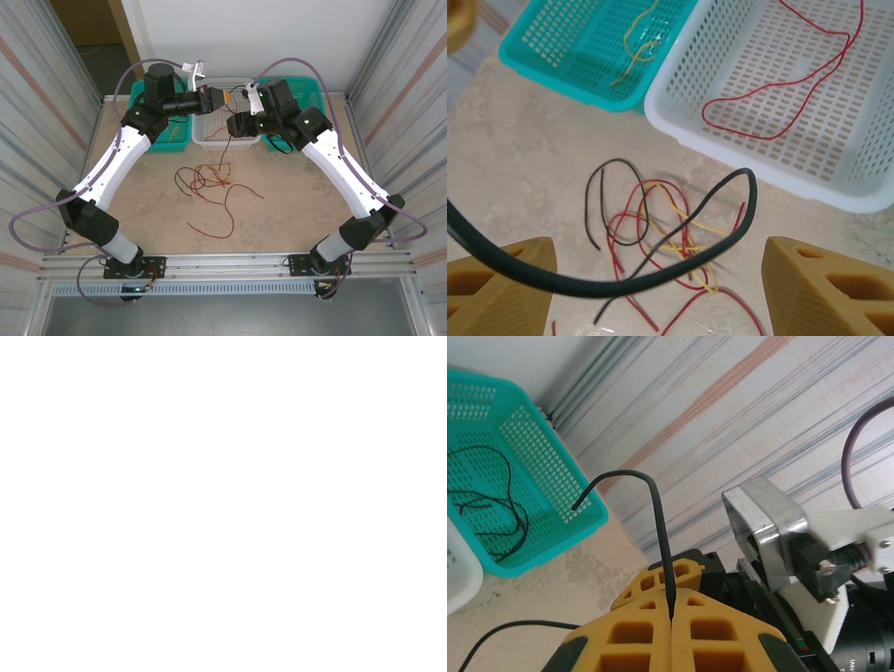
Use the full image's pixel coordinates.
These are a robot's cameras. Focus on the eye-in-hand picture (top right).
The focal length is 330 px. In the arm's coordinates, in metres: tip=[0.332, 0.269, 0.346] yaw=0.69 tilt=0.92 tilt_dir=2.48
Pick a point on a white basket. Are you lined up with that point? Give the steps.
White basket: pixel (667, 102)
Spot straight below the gripper: (737, 275)
Gap right in the image: about -0.062 m
Gap up in the image: about 0.191 m
Image right, in the arm's axes = (cos(yaw), sin(yaw)) = (cos(0.69), sin(0.69)) = (0.771, 0.637)
Image up, in the arm's axes = (-sin(yaw), cos(yaw)) = (-0.637, 0.771)
Move = gap right * image right + gap up * image up = -0.062 * (0.771, 0.637) + 0.191 * (-0.637, 0.771) = (-0.169, 0.108) m
Target = tip + move = (0.332, 0.269) + (-0.169, 0.108) = (0.163, 0.377) m
Distance to move = sqrt((-0.169)^2 + 0.108^2) = 0.201 m
Lined up (within 0.02 m)? 0.201 >= 0.02, so no
